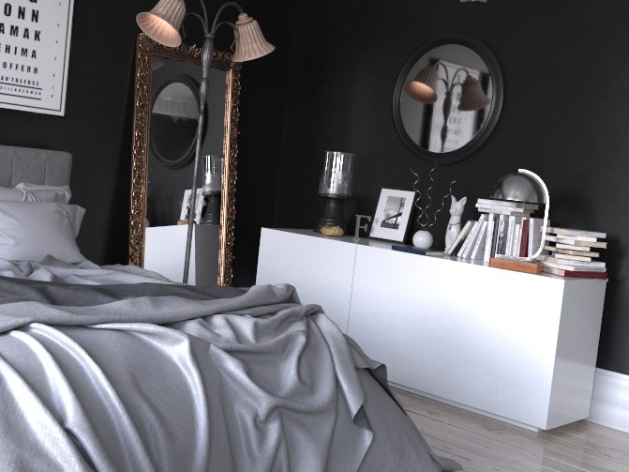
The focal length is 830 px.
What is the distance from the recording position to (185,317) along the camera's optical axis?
3319 mm

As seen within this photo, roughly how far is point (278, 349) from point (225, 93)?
3495mm

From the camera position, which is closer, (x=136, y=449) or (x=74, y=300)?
(x=136, y=449)

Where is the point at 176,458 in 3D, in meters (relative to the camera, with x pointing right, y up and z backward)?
(-0.46, -0.75, -2.78)

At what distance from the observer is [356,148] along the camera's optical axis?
647 centimetres

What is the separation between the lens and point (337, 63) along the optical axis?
661 cm

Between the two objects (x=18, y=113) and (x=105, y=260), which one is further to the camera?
(x=105, y=260)

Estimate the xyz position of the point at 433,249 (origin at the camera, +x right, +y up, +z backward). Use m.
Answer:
(0.85, -0.09, -5.99)

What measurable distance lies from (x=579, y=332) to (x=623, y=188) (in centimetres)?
93

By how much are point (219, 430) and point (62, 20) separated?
3402 mm

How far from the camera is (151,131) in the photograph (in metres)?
5.91

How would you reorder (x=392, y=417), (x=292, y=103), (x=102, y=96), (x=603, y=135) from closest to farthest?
(x=392, y=417) → (x=603, y=135) → (x=102, y=96) → (x=292, y=103)

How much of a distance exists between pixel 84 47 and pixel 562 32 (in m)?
3.13

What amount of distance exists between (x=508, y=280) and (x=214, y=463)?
8.19 feet

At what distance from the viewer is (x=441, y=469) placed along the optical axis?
3.90 m

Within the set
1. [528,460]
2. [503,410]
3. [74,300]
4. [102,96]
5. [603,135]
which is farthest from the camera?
[102,96]

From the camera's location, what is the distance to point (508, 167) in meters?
5.60

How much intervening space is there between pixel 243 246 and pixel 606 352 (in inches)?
117

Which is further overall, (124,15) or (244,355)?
(124,15)

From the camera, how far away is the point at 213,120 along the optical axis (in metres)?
6.34

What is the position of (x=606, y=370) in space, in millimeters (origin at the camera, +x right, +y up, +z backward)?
(1759, -810, -5144)

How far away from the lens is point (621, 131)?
201 inches

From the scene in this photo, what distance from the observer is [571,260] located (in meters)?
4.91
